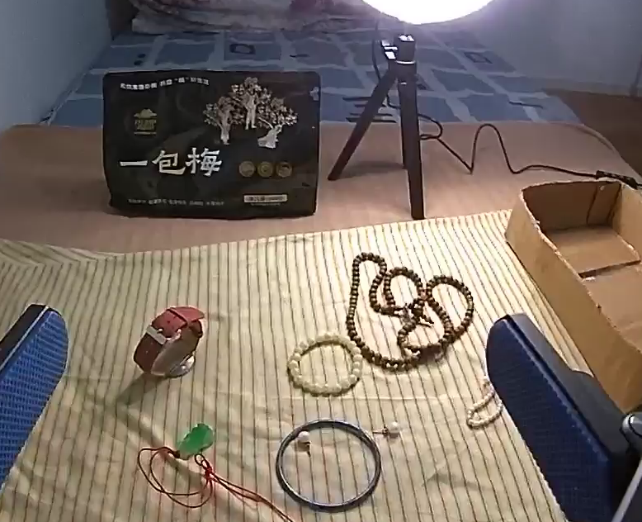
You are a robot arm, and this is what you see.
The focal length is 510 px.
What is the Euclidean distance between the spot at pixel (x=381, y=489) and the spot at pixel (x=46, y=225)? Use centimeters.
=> It comes to 42.7 centimeters.
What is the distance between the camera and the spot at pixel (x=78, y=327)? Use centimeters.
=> Roughly 39.6 centimeters from the viewpoint.
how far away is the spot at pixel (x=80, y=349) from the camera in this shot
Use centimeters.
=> Roughly 37.9 centimeters from the viewpoint.
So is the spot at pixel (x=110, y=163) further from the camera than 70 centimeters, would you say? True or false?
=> False.
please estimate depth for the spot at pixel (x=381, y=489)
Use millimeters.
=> It's about 320 millimeters away.
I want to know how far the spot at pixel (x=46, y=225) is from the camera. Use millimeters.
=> That's 498 millimeters.
